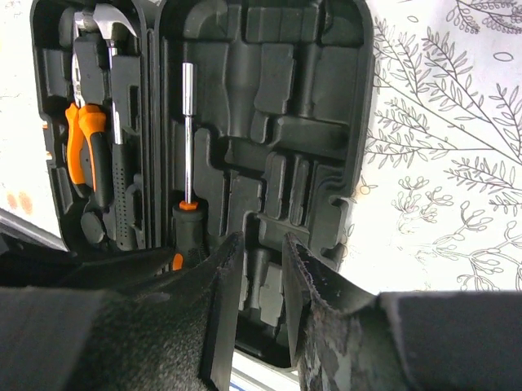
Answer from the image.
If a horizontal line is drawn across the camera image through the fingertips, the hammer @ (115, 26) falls above it.
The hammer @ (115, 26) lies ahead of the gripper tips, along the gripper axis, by 16.5 cm.
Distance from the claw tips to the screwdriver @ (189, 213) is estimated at 10.6 cm.
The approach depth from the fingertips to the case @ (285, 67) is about 9.7 cm.
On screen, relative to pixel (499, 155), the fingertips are lower.
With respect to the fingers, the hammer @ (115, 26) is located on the left.
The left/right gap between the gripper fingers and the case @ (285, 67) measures 1.3 cm right.
